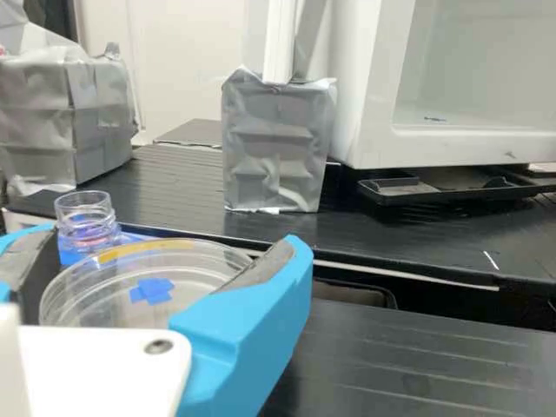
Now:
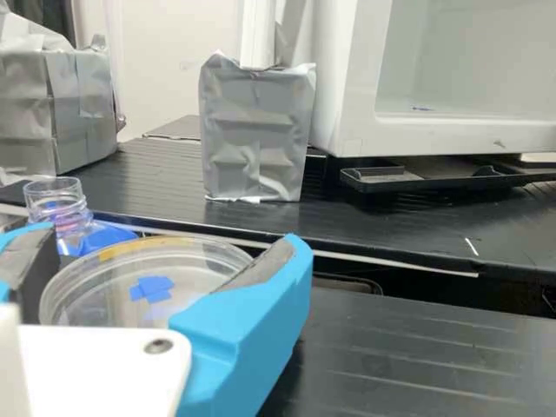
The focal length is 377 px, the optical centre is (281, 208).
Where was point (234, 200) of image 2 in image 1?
[253, 211]
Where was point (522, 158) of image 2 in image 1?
[530, 168]
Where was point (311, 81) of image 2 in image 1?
[332, 95]
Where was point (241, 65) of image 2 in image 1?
[264, 80]
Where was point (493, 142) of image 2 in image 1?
[504, 153]
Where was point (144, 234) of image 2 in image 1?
hidden
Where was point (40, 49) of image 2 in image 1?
[62, 61]
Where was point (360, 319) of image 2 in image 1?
[393, 337]
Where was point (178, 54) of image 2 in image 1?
[181, 56]
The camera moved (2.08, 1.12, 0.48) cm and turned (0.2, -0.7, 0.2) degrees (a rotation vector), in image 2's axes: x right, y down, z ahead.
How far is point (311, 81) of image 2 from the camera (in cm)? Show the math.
Same point in image 1: (332, 95)
Lens distortion: small
Corrected for the turn = (332, 95) rotated by (-0.2, 0.7, -0.2) degrees = (336, 96)
Shift in x = 336 - 311 = 25 px
Pixels from centre = 336 - 281 = 55 px
Depth = (focal length * move right - pixels from centre * move ahead) / shift = (377 * 2.08 - 55 * 0.48) / 25 = (784.16 - 26.4) / 25 = 757.76 / 25 = 30.3 cm
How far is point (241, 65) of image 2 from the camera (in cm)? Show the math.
Same point in image 1: (264, 80)
Lens distortion: small
Corrected for the turn = (264, 80) rotated by (-0.2, 0.7, -0.2) degrees = (268, 82)
Shift in x = 268 - 241 = 27 px
Pixels from centre = 268 - 281 = -13 px
Depth = (focal length * move right - pixels from centre * move ahead) / shift = (377 * 2.08 - (-13) * 0.48) / 27 = (784.16 - (-6.24)) / 27 = 790.4 / 27 = 29.3 cm
